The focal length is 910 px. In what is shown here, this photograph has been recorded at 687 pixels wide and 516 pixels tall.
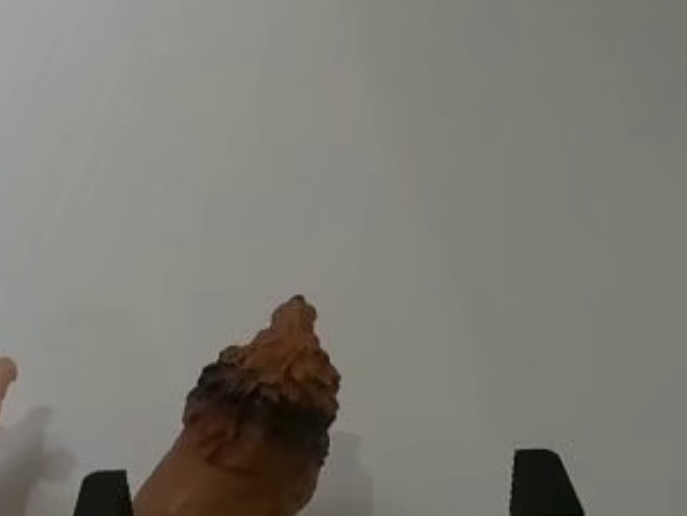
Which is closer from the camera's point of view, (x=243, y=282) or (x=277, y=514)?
(x=277, y=514)

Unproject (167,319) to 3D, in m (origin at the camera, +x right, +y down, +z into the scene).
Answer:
(-0.056, 0.019, 0.286)

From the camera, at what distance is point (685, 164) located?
1.163ft

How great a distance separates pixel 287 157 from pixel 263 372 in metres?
0.17

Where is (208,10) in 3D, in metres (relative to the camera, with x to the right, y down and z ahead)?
(-0.060, -0.110, 0.401)

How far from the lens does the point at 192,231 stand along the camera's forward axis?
1.022 feet

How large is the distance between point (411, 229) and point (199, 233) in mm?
74

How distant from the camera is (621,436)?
27.0 centimetres

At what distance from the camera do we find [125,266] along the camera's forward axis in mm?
299

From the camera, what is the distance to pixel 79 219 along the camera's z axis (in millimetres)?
311

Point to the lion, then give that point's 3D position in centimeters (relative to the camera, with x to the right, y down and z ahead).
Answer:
(233, 489), at (-2.3, 4.8, 18.6)

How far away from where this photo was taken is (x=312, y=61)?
382mm

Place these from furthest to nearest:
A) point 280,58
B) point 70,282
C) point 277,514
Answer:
1. point 280,58
2. point 70,282
3. point 277,514

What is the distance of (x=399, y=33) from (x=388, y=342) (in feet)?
0.55

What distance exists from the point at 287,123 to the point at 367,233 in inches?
2.58

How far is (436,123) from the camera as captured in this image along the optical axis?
0.36 m

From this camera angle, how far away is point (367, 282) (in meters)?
0.30

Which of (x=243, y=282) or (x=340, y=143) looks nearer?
(x=243, y=282)
